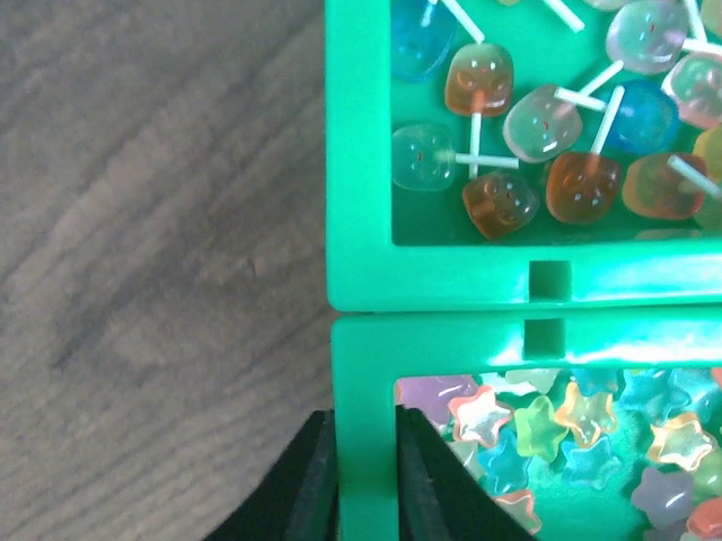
In this image, how far are the gripper's fingertips from the green tray at (x=407, y=253)? Give it in cm. A rough figure will do.
4
